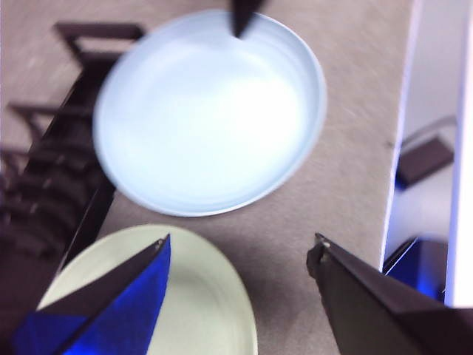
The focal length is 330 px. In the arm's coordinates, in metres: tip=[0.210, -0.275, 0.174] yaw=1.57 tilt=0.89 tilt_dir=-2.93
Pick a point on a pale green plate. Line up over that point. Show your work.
Pale green plate: pixel (205, 318)
Where the gripper would land: (295, 307)
Offset right in the picture ≈ -0.075 m
Offset up in the picture ≈ -0.006 m
Picture right, in the arm's axes = (cos(yaw), sin(yaw)) = (cos(1.57), sin(1.57)) = (0.001, 1.000)
Picture up, in the arm's axes = (-sin(yaw), cos(yaw)) = (-1.000, 0.001)
Move = offset right · picture right + offset up · picture up = -0.075 · (0.001, 1.000) + (-0.006) · (-1.000, 0.001) = (0.006, -0.075) m
New position = tip + move = (0.210, -0.275) + (0.006, -0.075) = (0.216, -0.350) m
Length of the move = √(0.006² + (-0.075)²) = 0.075 m
Lined up to begin with (within 0.02 m)? 0.075 ≥ 0.02, so no
